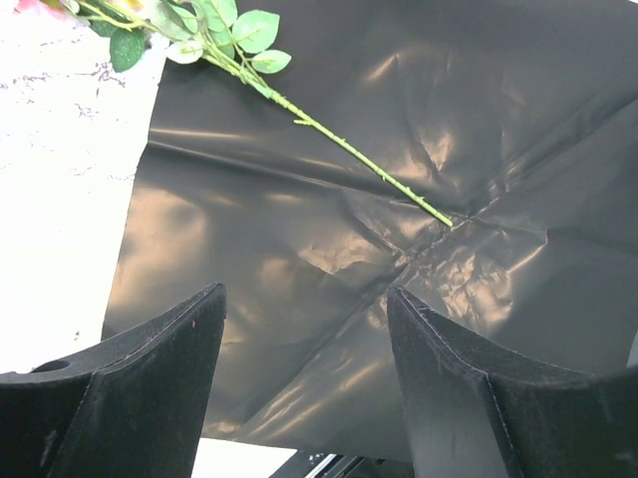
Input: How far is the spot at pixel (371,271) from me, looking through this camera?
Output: About 38.7 cm.
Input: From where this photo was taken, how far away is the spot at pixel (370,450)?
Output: About 39.6 cm.
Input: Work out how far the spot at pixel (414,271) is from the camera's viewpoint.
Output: About 39.5 cm.
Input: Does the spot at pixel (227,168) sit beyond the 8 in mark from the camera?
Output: Yes.
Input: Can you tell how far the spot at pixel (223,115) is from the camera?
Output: About 35.4 cm.
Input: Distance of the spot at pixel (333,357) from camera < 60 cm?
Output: Yes.
